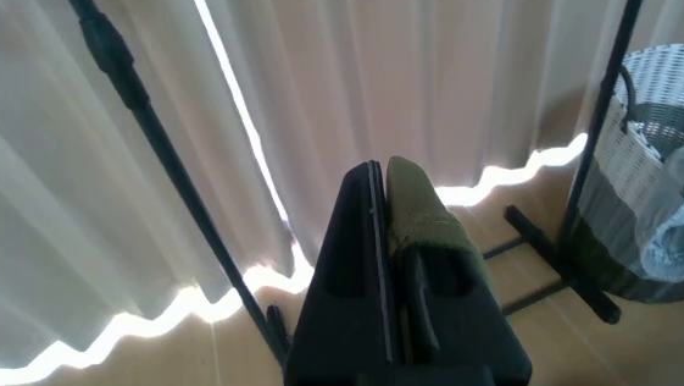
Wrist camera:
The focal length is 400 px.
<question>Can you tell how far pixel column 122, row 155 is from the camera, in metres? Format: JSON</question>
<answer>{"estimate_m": 0.733}</answer>
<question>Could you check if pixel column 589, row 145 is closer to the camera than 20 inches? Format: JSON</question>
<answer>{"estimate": false}</answer>
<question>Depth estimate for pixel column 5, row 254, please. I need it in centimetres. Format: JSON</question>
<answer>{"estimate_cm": 82.4}</answer>
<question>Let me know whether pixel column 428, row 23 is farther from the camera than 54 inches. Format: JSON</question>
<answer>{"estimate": false}</answer>
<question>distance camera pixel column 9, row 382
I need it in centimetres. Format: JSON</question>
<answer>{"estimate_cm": 104.6}</answer>
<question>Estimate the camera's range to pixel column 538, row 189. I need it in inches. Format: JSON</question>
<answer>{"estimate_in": 46.0}</answer>
